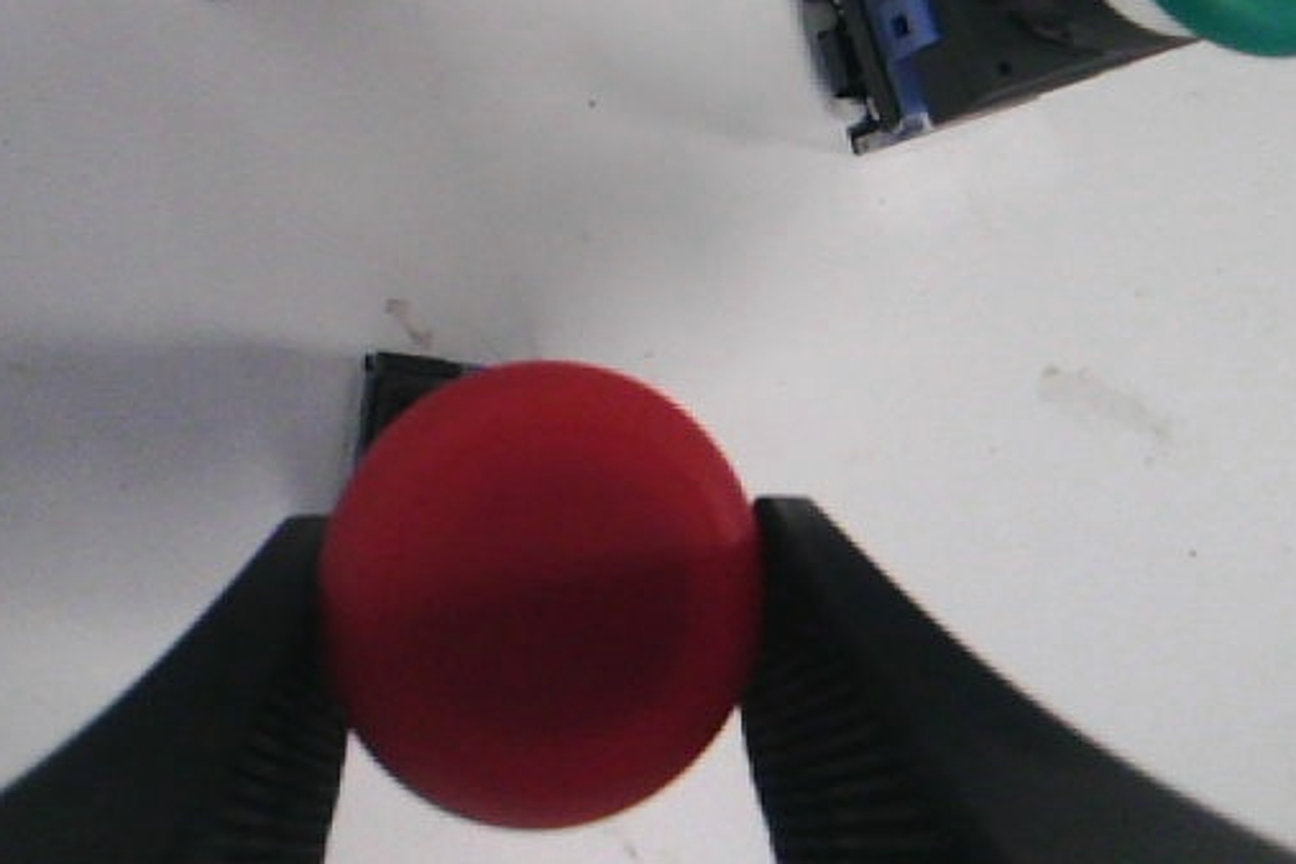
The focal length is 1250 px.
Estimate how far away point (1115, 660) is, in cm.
20.9
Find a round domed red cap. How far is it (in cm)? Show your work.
Location: (540, 558)
Edges: (521, 367), (563, 825)
Size in the image = sqrt((563 - 521)^2 + (825 - 367)^2) = 460 px
Real size ≈ 3.7 cm
Distance = focal length * real size / size in the image = 1250 * 3.7 / 460 = 10.1 cm
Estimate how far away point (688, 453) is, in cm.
10.6
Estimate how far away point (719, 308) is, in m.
0.197
